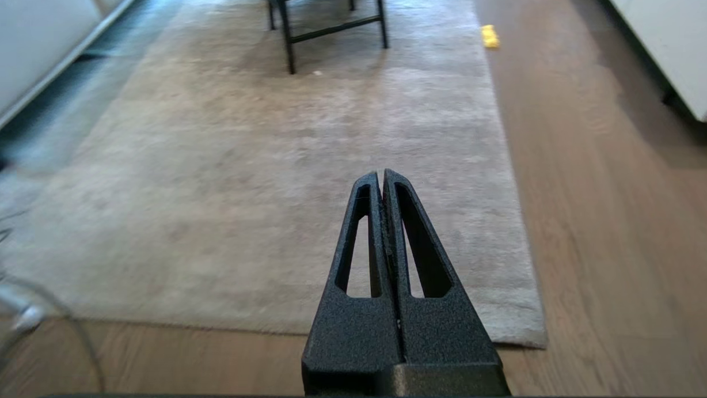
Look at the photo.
Q1. how far away is the spot at pixel (455,69) from the camera in this shot
Report lengths in cm. Use a full sentence.
A1. The image puts the spot at pixel (455,69) at a depth of 138.1 cm.

Q2. Estimate the distance that separates the spot at pixel (455,69) and the spot at pixel (661,289). Report lengths in cm. Use a full sentence.
A2. The direct distance between the spot at pixel (455,69) and the spot at pixel (661,289) works out to 92.4 cm.

Q3. Find the distance between the spot at pixel (253,118) and the camera. Report lengths in cm. Use a full sentence.
A3. Measured from the camera, the spot at pixel (253,118) is 130.0 cm away.

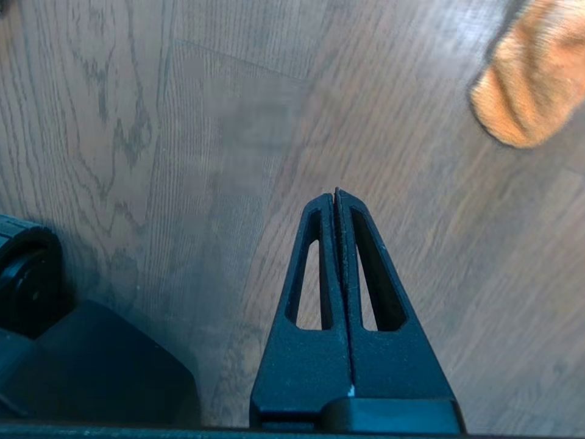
Q4. how far away is the spot at pixel (578,193) from the camera in this shot
Report lengths in cm. Use a full sentence.
A4. The image puts the spot at pixel (578,193) at a depth of 36.6 cm.

Q5. Estimate the distance that separates the spot at pixel (578,193) and the spot at pixel (583,377). Report lengths in cm. Use a full sentence.
A5. The direct distance between the spot at pixel (578,193) and the spot at pixel (583,377) works out to 26.5 cm.

Q6. Find the distance between the spot at pixel (358,179) and the camera. Report lengths in cm. Use a full sentence.
A6. Measured from the camera, the spot at pixel (358,179) is 38.9 cm away.

